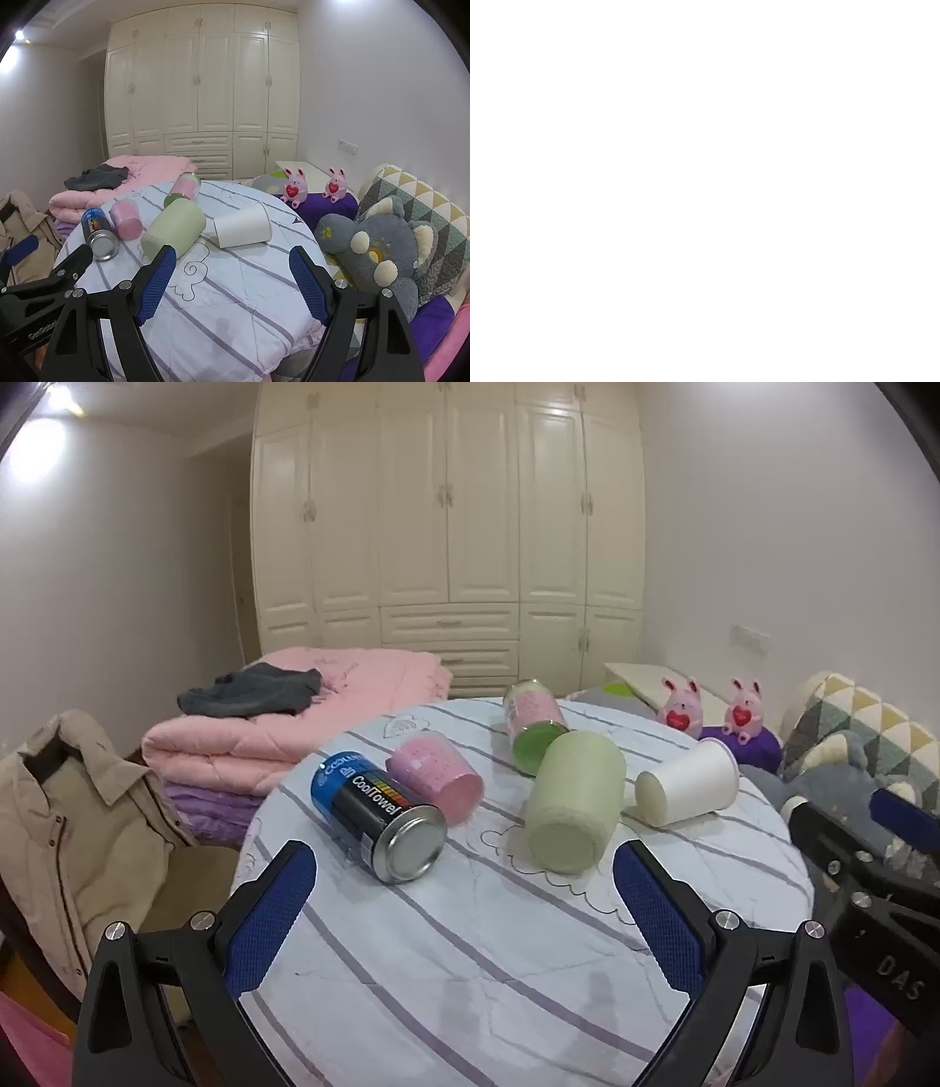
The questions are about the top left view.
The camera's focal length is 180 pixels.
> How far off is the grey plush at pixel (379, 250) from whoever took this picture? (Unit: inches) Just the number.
18.4
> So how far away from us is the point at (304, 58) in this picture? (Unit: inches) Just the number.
56.7
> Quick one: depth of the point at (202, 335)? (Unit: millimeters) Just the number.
162
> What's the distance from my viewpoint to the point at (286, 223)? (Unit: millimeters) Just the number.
368
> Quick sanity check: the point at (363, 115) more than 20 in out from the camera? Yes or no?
yes
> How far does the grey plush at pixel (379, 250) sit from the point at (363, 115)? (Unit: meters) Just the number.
0.937
